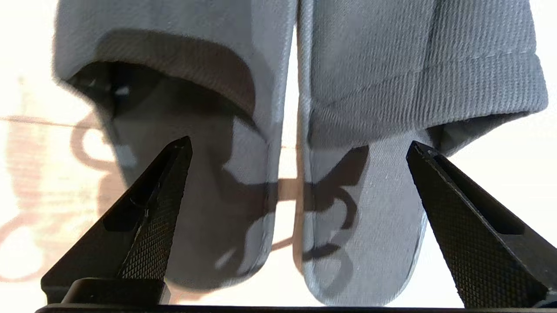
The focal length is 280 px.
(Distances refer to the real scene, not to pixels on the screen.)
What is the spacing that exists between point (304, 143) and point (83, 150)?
11.2 cm

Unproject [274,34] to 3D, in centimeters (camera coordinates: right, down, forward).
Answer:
(-0.2, -5.7, 13.1)

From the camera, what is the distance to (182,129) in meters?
0.141

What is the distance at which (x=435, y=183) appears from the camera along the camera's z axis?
0.098m

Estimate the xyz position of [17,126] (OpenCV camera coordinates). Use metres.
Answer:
(-0.122, -0.014, 0.129)

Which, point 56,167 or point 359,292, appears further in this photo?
point 359,292

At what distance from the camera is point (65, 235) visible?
0.495 ft

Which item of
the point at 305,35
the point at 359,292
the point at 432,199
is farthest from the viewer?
the point at 359,292

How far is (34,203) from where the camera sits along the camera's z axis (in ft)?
0.467

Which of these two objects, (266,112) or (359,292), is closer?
(266,112)

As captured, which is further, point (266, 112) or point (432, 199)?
point (266, 112)

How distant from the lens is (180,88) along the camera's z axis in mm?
136

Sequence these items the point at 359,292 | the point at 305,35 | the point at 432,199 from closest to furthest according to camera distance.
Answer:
the point at 432,199 < the point at 305,35 < the point at 359,292

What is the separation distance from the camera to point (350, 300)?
0.194 metres

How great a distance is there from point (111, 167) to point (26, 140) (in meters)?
0.038

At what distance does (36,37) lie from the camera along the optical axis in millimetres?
119

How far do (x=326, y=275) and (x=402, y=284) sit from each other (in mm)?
59

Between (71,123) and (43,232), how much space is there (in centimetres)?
6.5

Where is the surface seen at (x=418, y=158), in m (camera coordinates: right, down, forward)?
(0.055, 0.001, 0.110)

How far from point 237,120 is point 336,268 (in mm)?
119

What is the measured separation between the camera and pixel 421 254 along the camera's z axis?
19.7 centimetres

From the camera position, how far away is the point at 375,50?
131 millimetres

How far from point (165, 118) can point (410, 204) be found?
0.154 meters
